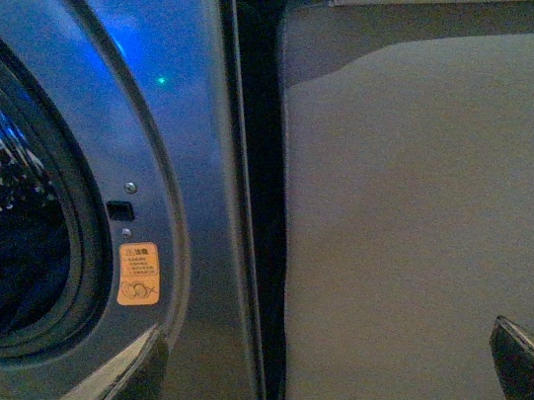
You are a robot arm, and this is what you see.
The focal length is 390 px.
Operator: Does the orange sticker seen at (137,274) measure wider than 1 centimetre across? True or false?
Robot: True
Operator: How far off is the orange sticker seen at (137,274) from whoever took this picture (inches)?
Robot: About 11.2 inches
